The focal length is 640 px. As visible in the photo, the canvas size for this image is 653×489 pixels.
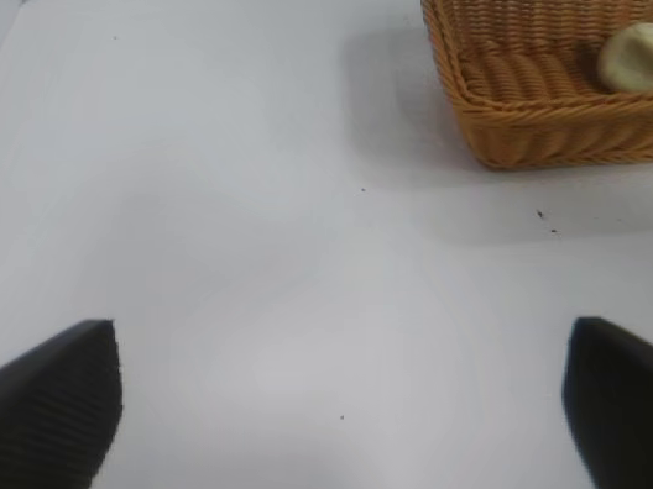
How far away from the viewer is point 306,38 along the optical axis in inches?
21.39

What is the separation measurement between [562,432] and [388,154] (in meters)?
0.218

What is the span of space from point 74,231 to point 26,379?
35.3 cm

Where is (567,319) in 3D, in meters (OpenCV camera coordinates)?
(0.142, 0.044, 0.375)

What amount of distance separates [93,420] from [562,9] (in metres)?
0.477

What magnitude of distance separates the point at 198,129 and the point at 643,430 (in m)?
0.428

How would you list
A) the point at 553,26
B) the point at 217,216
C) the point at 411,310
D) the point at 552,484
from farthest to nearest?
the point at 553,26
the point at 217,216
the point at 411,310
the point at 552,484

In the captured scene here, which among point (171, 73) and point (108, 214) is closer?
point (108, 214)

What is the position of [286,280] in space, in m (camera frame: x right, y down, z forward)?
(-0.025, 0.022, 0.393)

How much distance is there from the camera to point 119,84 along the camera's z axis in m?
0.522

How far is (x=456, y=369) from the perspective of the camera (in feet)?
1.160

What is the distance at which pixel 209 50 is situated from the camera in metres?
0.541

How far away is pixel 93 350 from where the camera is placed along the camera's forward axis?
11.4 cm

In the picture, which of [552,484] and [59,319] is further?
[59,319]

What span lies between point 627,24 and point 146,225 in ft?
1.302

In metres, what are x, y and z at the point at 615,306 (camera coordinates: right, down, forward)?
(0.169, 0.037, 0.371)

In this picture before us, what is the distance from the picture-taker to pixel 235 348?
368mm

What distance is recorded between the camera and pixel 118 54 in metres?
0.545

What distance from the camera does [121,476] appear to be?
1.084 ft

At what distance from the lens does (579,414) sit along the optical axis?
11.7cm

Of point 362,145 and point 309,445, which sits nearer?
point 309,445

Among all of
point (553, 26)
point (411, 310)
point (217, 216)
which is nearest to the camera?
point (411, 310)

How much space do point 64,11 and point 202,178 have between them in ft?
0.867
